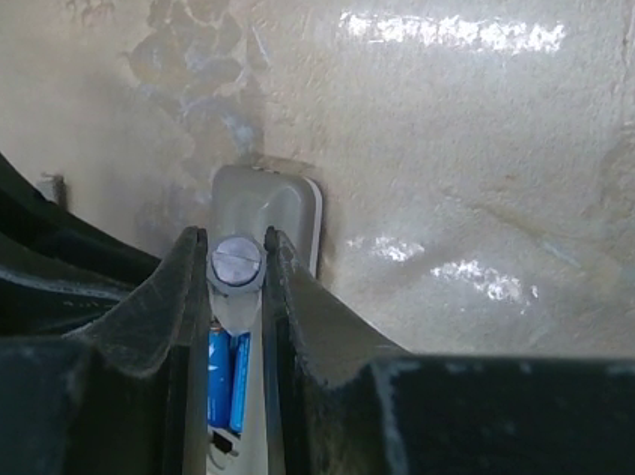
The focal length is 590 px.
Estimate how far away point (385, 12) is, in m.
0.203
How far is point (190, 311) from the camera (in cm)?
9.1
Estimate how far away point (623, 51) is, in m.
0.153
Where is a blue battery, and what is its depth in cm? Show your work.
Position in the image: (220, 415)
Opposite edges: (219, 328), (219, 427)
Span in pixels = 427 - 328 = 99 px
Real span ≈ 4.0 cm
Depth = focal length × real span / span in pixels = 590 × 4.0 / 99 = 23.8 cm
